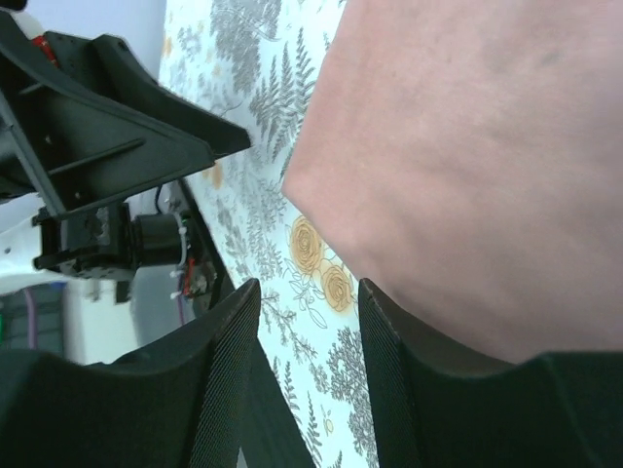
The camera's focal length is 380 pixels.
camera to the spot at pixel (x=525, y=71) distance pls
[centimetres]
Approx. 11.6 cm
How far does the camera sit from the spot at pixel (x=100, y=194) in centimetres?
Approx. 20.1 cm
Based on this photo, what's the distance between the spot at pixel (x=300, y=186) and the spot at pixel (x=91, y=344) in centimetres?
Approx. 272.1 cm
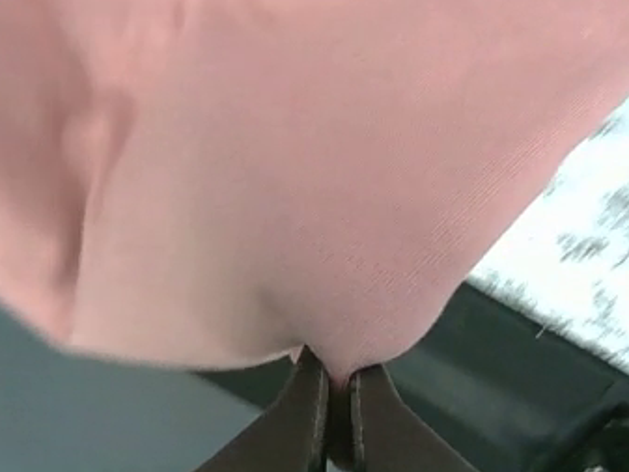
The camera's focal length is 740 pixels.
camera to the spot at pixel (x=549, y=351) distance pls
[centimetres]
Approx. 29.6 cm
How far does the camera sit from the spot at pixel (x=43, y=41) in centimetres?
Approx. 20.3 cm
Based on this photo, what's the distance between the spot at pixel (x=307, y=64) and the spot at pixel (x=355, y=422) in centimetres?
Approx. 12.6 cm
